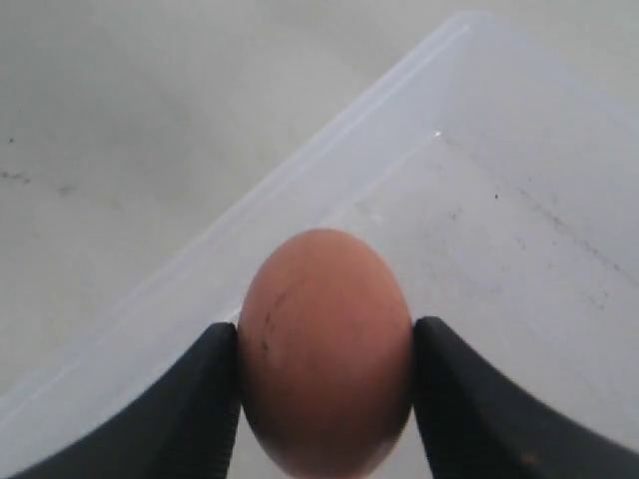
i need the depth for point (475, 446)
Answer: Maybe 7.8 centimeters.
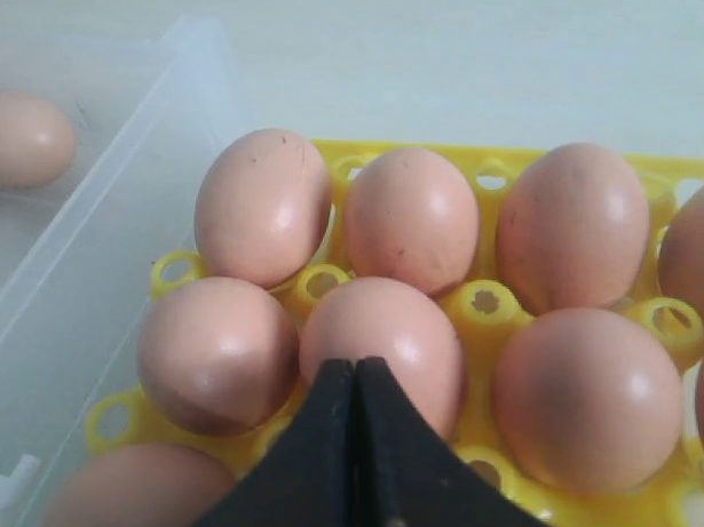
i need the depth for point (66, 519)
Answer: Maybe 12.0 centimeters.
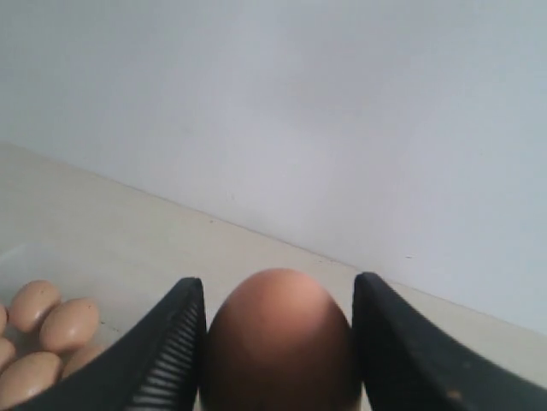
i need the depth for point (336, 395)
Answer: Maybe 9.6 centimeters.
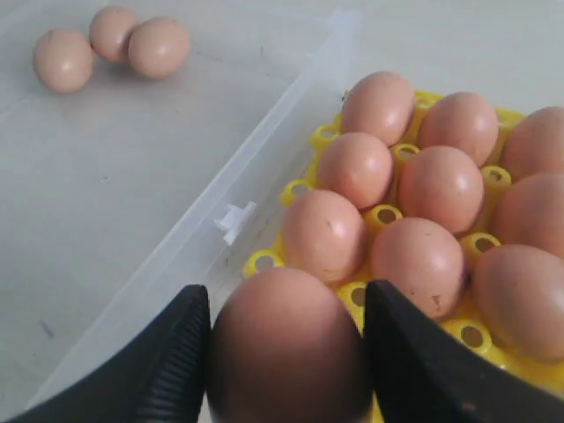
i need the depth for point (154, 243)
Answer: Maybe 27.4 centimeters.
